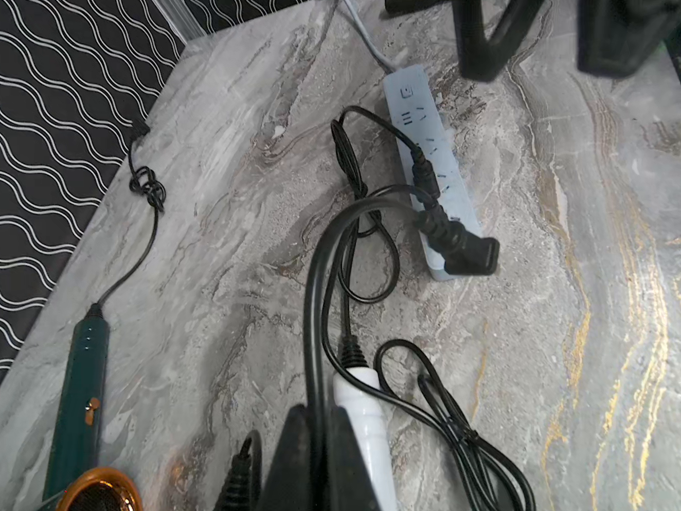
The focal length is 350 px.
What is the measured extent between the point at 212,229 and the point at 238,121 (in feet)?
0.567

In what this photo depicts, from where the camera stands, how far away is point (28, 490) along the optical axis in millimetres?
339

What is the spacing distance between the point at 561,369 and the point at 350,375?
0.138 metres

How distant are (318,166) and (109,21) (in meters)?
0.515

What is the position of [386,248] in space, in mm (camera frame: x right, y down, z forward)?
(41, -8, 319)

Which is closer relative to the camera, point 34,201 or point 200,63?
point 34,201

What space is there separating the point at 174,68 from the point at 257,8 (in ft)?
0.666

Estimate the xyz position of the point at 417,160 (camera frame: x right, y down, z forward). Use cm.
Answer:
(6.0, -7.1, 27.4)

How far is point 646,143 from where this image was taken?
0.917 feet

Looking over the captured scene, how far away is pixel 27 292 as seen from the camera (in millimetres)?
474

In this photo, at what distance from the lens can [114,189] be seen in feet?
1.730

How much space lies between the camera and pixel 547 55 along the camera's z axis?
1.138ft

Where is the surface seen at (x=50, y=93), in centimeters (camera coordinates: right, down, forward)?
(-44.3, -23.1, 49.2)

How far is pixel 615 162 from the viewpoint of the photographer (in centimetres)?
28.2

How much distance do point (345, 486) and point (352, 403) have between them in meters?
0.183

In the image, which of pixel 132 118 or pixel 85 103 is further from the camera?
pixel 132 118

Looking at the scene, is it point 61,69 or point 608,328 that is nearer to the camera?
point 608,328

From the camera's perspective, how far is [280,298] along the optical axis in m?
0.334

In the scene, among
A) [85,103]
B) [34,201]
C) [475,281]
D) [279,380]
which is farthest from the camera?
[85,103]

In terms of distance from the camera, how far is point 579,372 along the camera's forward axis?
235mm

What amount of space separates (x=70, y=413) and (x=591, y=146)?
50.5cm

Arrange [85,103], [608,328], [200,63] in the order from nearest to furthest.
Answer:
[608,328], [85,103], [200,63]

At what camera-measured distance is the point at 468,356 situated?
0.260 metres
